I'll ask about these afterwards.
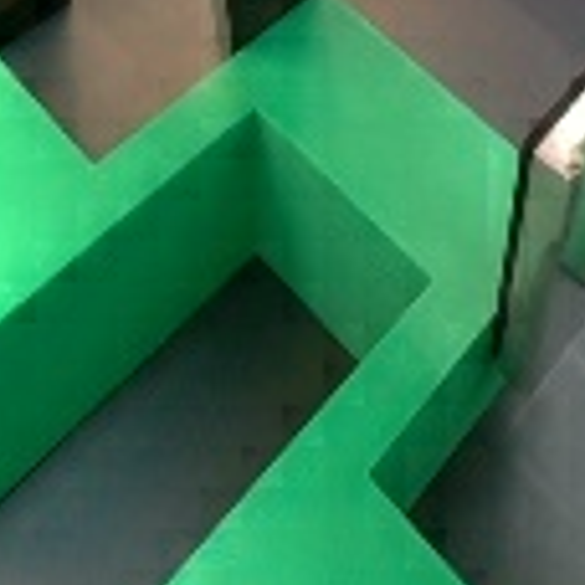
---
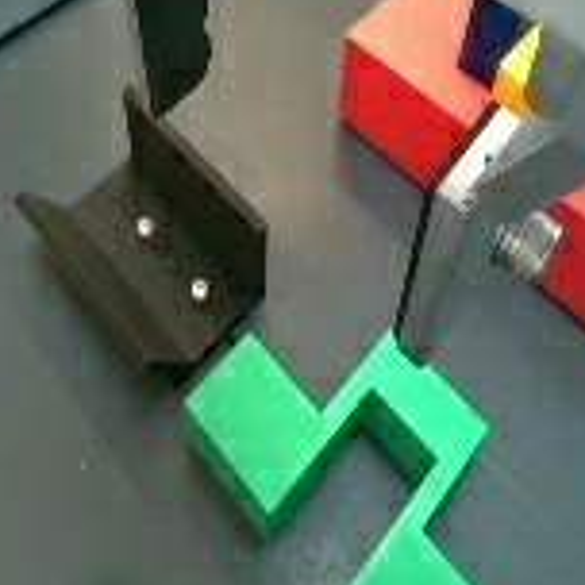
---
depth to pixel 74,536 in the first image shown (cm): 13.7
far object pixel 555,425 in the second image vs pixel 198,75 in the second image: pixel 555,425 in the second image
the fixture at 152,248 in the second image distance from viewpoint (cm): 36.1
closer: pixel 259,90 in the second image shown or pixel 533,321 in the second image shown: pixel 533,321 in the second image shown
